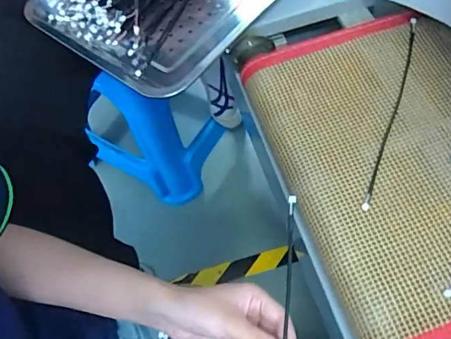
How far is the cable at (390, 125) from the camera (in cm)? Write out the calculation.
Edge pixels: (416, 18), (366, 211)
Actual size ≈ 23.4 cm
Size in the image = √((416 - 366)² + (211 - 18)²) = 199 px
Focal length ≈ 450 px
Depth = focal length · actual size / size in the image = 450 · 23.4 / 199 = 52.9 cm
